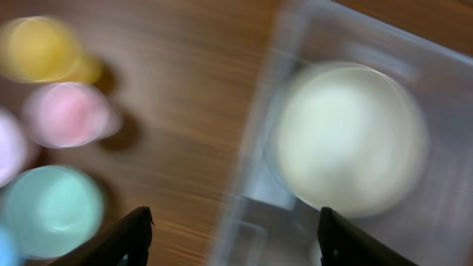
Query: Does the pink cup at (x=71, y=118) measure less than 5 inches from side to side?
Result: Yes.
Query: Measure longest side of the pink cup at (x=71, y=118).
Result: Around 4.7 inches.
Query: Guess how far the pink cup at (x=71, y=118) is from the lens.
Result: Around 12.8 inches.
